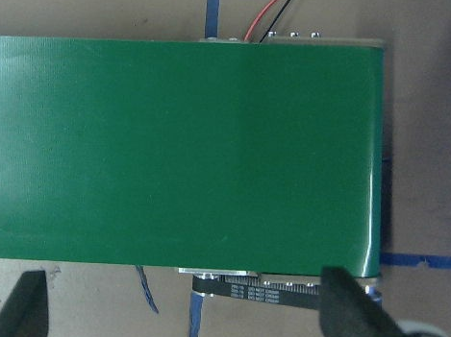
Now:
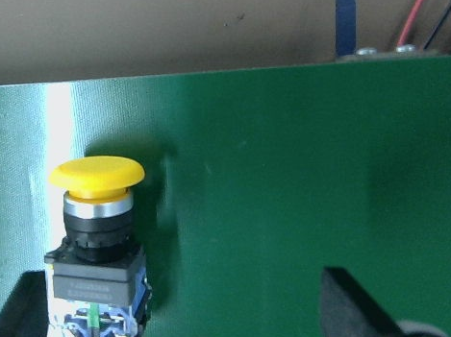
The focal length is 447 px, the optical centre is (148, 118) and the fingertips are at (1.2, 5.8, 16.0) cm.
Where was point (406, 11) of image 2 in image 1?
[247, 27]
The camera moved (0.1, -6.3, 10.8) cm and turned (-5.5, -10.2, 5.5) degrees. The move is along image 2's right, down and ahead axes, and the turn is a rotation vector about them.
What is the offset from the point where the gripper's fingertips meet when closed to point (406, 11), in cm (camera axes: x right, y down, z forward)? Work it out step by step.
In image 1: (247, 27)
Lens distortion: small
Corrected for the turn = (247, 27) rotated by (5.5, 10.2, -5.5) degrees = (326, -39)
Disparity in x = 326 - 406 = -80 px
Pixels from centre = 326 - 148 = 178 px
Depth = (focal length * move right - pixels from centre * move ahead) / disparity = (447 * 0.1 - 178 * 10.8) / (-80) = (44.7 - 1922.4) / (-80) = -1877.7 / (-80) = 23.5 cm
Right of the camera = (x - centre x) * depth / focal length = (406 - 148) * 23.5 / 447 = 13.6 cm
Down from the camera = (y - centre y) * depth / focal length = (11 - 118) * 23.5 / 447 = -5.6 cm
Offset = (right, down, depth) - fingertips = (13.6, -5.6, 23.5) - (1.2, 5.8, 16.0) = (12.4, -11.4, 7.5) cm
Between the fingers? no
